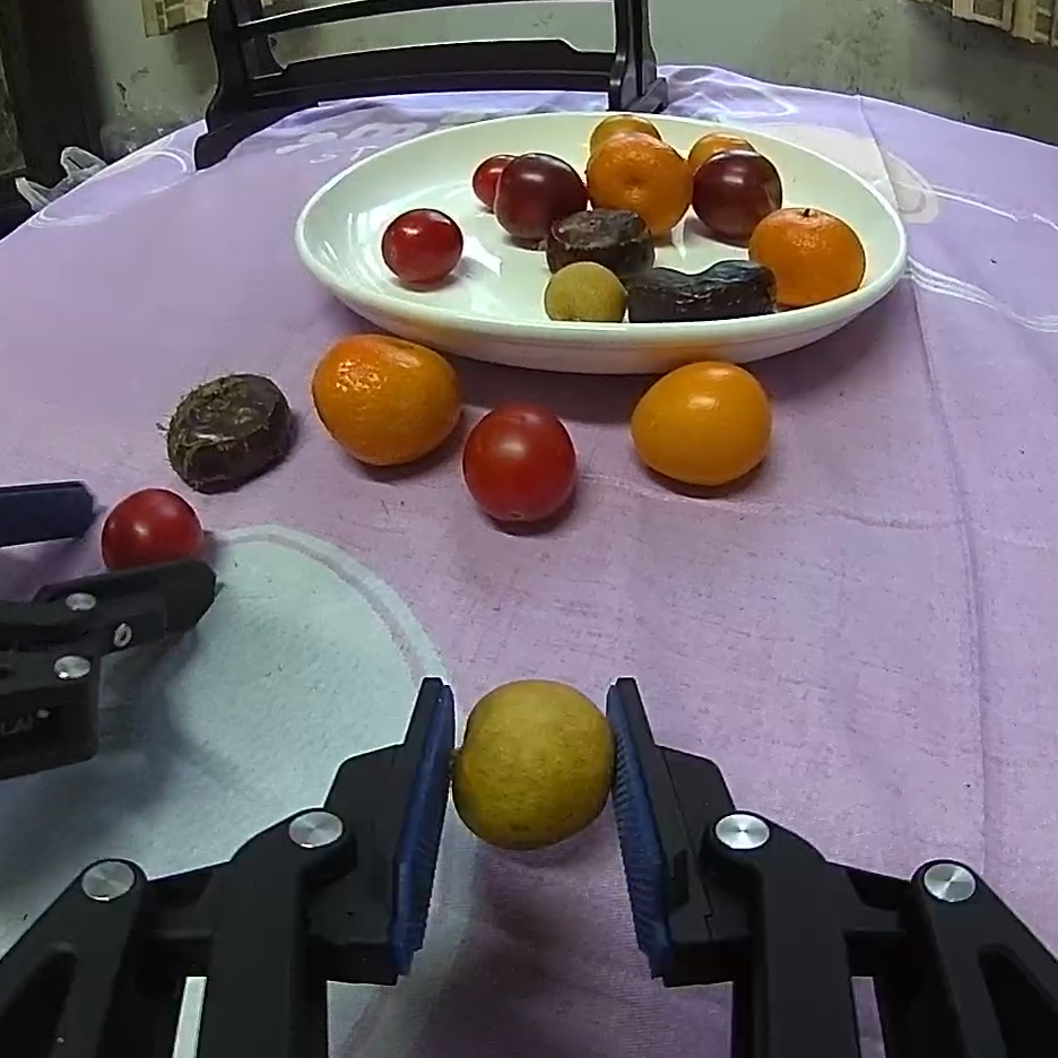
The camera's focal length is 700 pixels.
Query: If the photo is revealed on screen with an upward wipe, which of the yellow fruit seen at x=536, y=761 or the red tomato seen at x=517, y=454 shows up first?
Result: the yellow fruit
Query: In the picture, is moving to the purple cloth seen at x=1045, y=603 from the centre a move towards or away from the right edge?
Result: towards
